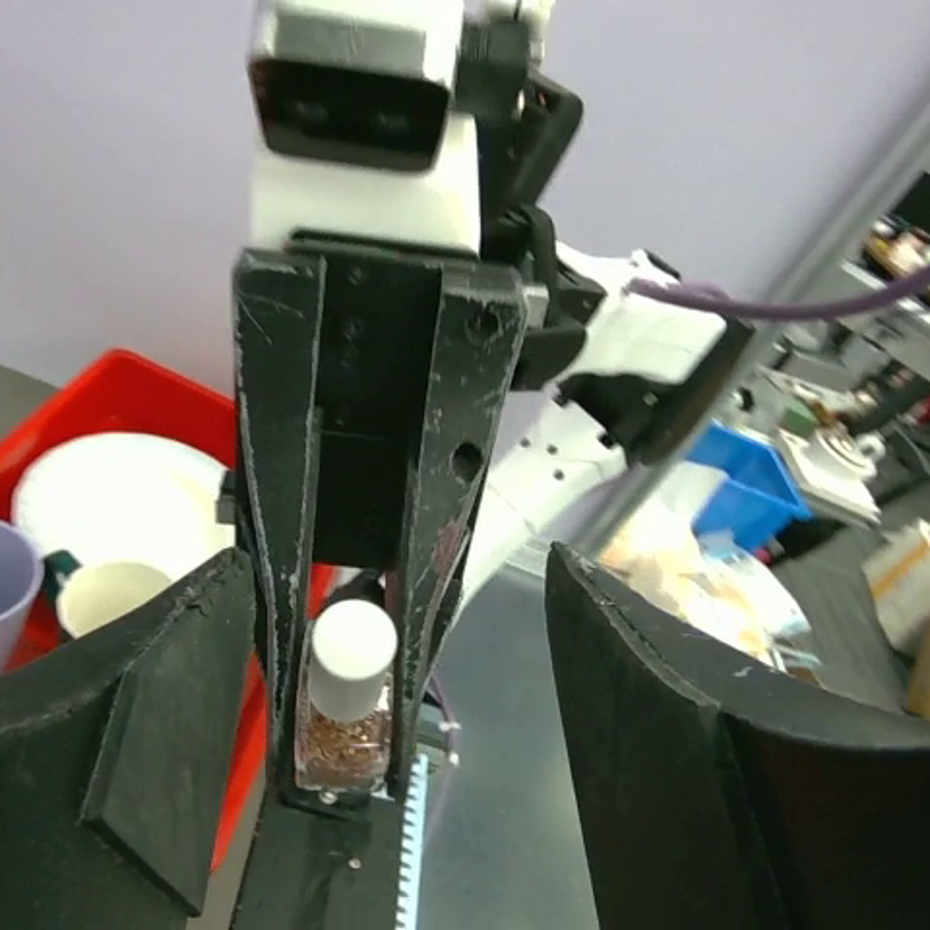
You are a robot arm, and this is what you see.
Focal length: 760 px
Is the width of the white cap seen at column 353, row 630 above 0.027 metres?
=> No.
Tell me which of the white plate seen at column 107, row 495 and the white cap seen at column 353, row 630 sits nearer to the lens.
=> The white cap is nearer the lens.
